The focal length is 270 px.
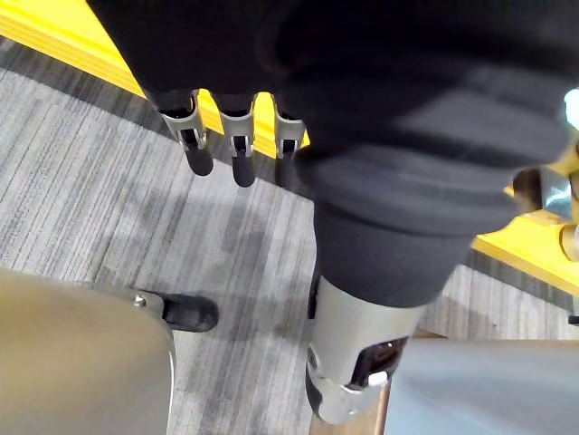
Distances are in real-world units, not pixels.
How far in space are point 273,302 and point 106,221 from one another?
0.379 meters

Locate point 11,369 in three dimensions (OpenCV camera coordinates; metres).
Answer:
(-0.111, 0.055, 0.105)

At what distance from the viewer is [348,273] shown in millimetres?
71

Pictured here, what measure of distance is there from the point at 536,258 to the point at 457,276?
21.1cm

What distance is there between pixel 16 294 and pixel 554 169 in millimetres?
940

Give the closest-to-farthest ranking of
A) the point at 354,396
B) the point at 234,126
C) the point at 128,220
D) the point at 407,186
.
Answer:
the point at 407,186 < the point at 354,396 < the point at 234,126 < the point at 128,220

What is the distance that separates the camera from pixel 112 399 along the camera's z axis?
5.69 inches

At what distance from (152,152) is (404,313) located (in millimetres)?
660

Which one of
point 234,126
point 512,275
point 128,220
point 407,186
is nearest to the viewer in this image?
point 407,186

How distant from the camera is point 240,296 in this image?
595mm

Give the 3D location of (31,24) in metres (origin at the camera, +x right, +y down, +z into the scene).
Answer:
(-0.385, -0.294, 0.390)

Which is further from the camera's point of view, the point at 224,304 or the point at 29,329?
the point at 224,304

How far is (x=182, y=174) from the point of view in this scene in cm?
61.2

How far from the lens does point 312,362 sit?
10.1 centimetres

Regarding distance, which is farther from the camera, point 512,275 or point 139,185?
point 512,275

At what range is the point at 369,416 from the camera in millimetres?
559

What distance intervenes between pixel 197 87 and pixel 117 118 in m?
0.656

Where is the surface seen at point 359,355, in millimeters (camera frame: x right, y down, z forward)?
(19, 39, 83)

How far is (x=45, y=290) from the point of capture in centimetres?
14.8

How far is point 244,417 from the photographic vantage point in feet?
1.829

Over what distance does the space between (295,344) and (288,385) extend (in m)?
0.083

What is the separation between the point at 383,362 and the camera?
85mm
